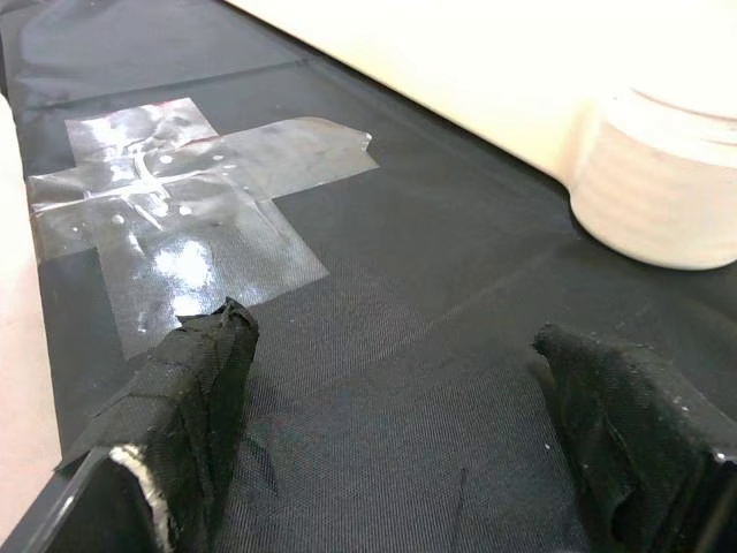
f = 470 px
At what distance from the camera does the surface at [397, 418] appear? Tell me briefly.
The surface at [397, 418] is at a depth of 11.4 cm.

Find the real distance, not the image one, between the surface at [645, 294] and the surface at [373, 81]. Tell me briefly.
Going straight from the surface at [645, 294] to the surface at [373, 81] covers 20.6 cm.

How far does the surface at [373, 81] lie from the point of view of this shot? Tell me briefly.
The estimated depth of the surface at [373, 81] from the camera is 28.8 cm.

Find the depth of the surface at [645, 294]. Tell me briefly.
In camera coordinates, the surface at [645, 294] has a depth of 15.5 cm.

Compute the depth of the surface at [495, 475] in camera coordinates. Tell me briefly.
Seen from the camera, the surface at [495, 475] lies at a depth of 10.2 cm.

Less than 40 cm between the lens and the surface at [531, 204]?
yes

